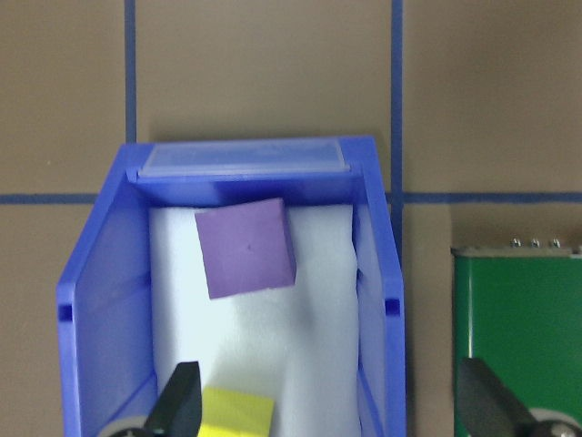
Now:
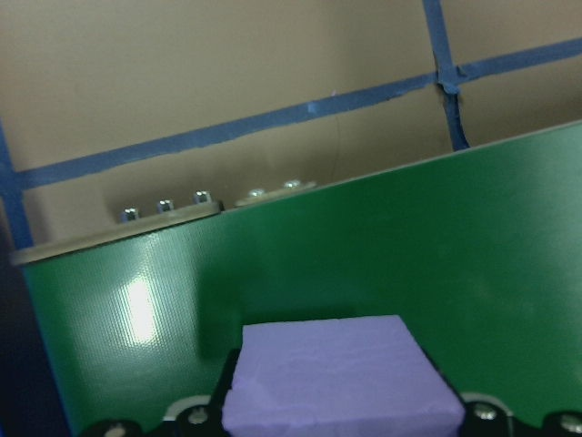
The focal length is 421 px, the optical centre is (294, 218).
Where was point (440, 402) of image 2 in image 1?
on the gripper
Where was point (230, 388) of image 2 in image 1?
on the gripper
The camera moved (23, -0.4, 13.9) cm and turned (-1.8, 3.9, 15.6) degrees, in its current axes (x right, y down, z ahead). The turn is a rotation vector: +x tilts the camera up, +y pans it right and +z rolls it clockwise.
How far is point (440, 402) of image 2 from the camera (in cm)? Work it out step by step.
Match in image 1: it moves with the camera, so can't triangulate
Depth ≈ 11.1 cm
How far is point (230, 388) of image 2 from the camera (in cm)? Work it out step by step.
Match in image 1: it moves with the camera, so can't triangulate
Depth ≈ 12.1 cm
